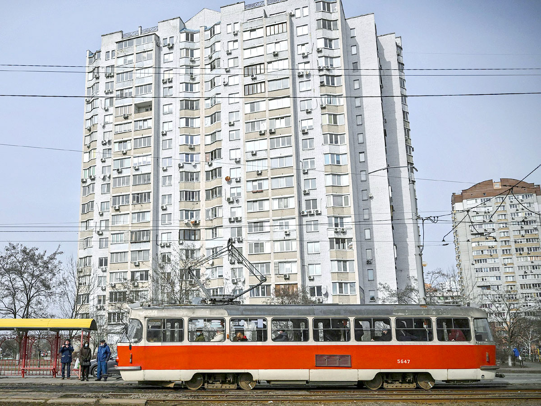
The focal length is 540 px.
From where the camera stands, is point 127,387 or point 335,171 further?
point 335,171

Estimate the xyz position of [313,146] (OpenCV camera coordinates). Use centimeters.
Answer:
(481, -638, 6069)

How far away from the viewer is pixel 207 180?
6444cm

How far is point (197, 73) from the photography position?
68.3 meters

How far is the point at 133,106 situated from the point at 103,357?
49528 mm

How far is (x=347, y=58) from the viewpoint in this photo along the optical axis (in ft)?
216

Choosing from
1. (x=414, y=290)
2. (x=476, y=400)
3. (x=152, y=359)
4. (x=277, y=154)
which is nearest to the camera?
(x=476, y=400)

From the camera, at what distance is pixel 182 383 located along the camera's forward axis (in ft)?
66.4

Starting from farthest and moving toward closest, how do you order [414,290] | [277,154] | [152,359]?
[277,154], [414,290], [152,359]

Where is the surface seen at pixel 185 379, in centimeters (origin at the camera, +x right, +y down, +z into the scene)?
(-304, 633, 1934)

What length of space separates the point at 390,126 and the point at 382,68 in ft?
27.7

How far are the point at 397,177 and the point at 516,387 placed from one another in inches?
1808

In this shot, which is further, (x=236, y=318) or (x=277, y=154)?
(x=277, y=154)

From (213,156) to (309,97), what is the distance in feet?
43.6

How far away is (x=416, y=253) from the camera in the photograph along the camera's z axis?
1041 inches

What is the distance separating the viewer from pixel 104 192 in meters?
67.6

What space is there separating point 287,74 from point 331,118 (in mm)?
7457

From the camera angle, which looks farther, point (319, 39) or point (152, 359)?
point (319, 39)

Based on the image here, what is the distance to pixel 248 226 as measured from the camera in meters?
59.8

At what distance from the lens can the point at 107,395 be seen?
17422 mm

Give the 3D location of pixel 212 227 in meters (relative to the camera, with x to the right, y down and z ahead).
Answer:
(-6.61, 2.75, 61.38)

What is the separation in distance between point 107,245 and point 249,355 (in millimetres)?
49807

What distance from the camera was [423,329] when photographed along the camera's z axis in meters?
19.9
